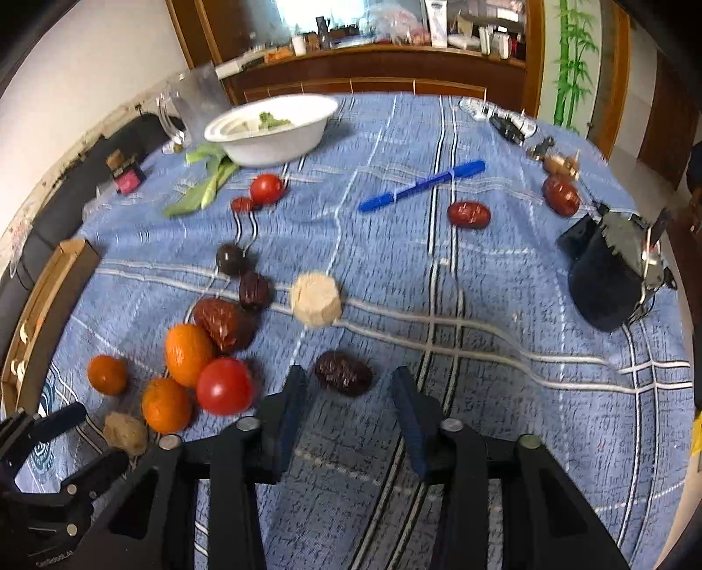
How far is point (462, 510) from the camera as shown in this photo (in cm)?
4.3

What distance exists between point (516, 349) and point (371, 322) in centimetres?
8.0

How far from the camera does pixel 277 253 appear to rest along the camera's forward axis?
18.4cm

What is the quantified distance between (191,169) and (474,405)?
1.432 ft

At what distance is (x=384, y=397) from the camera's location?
0.402 feet

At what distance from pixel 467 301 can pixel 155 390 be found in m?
0.178

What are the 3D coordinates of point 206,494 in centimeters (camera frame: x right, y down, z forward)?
(-7.5, 10.3, 10.2)

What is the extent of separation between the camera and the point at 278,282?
0.559ft

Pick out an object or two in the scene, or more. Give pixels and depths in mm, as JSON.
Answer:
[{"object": "pale beige chunk", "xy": [316, 299], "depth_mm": 141}, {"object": "dark wrinkled date", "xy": [342, 372], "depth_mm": 117}, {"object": "blue pen", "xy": [421, 184], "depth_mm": 198}]

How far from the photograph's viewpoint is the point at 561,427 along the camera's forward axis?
3.57 inches

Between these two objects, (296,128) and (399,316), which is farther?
(296,128)

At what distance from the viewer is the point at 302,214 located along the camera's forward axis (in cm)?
19.3

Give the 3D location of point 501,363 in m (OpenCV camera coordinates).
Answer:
(0.074, 0.029, 0.112)

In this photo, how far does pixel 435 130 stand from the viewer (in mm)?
259

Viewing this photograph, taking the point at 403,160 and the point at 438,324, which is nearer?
the point at 438,324

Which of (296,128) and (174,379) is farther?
(296,128)

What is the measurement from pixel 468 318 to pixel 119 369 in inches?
9.03

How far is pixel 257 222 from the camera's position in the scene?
201mm
